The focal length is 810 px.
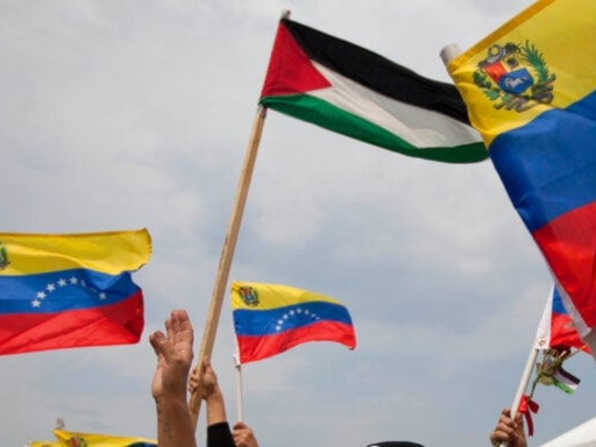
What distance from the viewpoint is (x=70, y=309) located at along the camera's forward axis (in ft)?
29.8

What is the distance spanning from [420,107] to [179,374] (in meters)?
3.85

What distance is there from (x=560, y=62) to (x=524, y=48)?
206 millimetres

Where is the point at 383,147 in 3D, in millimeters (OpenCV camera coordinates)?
(622, -554, 5870)

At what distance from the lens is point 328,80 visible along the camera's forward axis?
19.7ft

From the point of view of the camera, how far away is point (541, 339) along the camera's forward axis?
20.3 feet

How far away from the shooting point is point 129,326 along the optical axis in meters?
9.47

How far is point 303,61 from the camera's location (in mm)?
5985

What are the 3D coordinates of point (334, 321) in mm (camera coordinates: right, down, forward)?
(711, 1908, 15660)

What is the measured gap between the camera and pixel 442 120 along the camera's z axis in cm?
596

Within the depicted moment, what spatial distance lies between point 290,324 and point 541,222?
11066 mm

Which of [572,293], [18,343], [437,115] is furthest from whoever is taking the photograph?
[18,343]

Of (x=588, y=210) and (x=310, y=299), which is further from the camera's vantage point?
(x=310, y=299)

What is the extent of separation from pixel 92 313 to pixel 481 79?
614 centimetres

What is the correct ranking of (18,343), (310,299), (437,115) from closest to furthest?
(437,115)
(18,343)
(310,299)

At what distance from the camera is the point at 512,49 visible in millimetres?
4400

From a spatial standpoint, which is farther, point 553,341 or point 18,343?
point 18,343

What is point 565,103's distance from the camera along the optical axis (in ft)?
14.1

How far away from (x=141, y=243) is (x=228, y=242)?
226 inches

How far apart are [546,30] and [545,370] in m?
3.25

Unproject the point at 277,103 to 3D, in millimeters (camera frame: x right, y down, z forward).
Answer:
(-146, -863, 5777)

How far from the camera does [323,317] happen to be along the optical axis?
15.5 m

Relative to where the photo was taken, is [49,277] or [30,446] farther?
[30,446]
